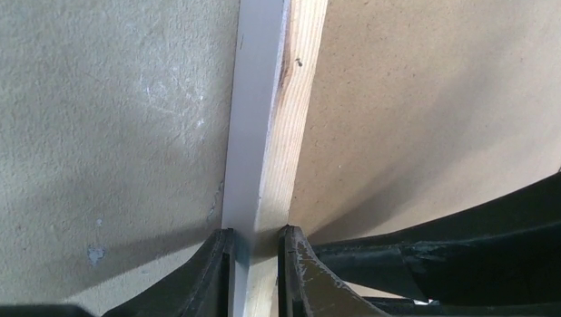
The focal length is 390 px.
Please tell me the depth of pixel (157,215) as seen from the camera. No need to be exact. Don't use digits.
one hundred thirty-one millimetres
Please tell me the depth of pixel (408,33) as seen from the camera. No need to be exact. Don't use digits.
one hundred forty-seven millimetres
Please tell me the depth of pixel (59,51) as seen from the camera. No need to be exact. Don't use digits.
ninety-one millimetres
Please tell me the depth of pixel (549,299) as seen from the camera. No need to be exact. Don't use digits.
one hundred forty millimetres
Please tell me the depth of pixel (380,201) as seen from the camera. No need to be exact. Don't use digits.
two hundred millimetres
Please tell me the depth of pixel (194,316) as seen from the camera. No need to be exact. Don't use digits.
seventy millimetres
